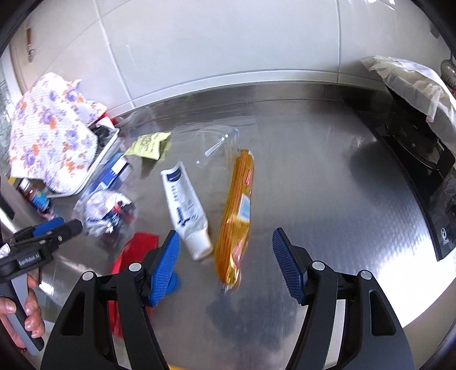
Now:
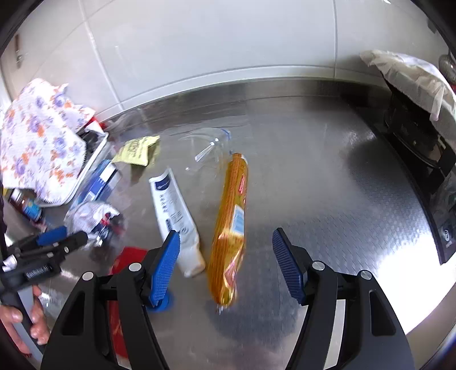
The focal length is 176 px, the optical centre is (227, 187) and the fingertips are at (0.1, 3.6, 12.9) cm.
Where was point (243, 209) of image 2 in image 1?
[249, 198]
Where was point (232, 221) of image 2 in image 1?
[239, 209]
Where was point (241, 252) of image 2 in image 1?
[246, 238]
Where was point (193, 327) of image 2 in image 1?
[199, 308]
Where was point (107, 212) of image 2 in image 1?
[119, 200]
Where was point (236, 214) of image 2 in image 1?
[243, 202]
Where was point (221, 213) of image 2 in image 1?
[229, 202]
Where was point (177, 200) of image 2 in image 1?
[188, 190]
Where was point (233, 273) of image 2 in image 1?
[239, 255]
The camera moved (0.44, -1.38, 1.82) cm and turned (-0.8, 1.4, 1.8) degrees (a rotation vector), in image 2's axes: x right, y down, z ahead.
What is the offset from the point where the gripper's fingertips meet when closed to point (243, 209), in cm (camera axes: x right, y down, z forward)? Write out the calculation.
In image 1: (249, 198)
Lens distortion: small
Corrected for the turn = (249, 198) rotated by (0.8, -1.4, -1.8) degrees = (245, 195)
Shift in y = 195 - 209 = -14 px
Pixels from centre = 195 - 187 = 8 px
Depth = (focal length * move down - pixels from centre * move ahead) / shift = (176 * (-1.38) - 8 * 1.82) / (-14) = (-242.88 - 14.56) / (-14) = -257.44 / (-14) = 18.4 cm
Right of the camera = (x - centre x) * depth / focal length = (243 - 227) * 18.4 / 176 = 1.7 cm
Down from the camera = (y - centre y) * depth / focal length = (209 - 187) * 18.4 / 176 = 2.3 cm
From the fingertips = (right, down, depth) - fingertips = (1.7, 2.3, 18.4) - (0.1, 3.6, 12.9) = (1.6, -1.3, 5.5) cm
Between the fingers? no
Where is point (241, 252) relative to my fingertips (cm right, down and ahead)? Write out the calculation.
In image 1: (246, 238)
Lens distortion: too large to triangulate
Depth by eye ~ 16.9 cm
Right of the camera ~ 1.4 cm
Down from the camera ~ 6.6 cm
From the fingertips = (right, down, depth) - fingertips = (1.4, 6.6, 16.9) - (0.1, 3.6, 12.9) = (1.3, 3.0, 4.0) cm
Between the fingers? no
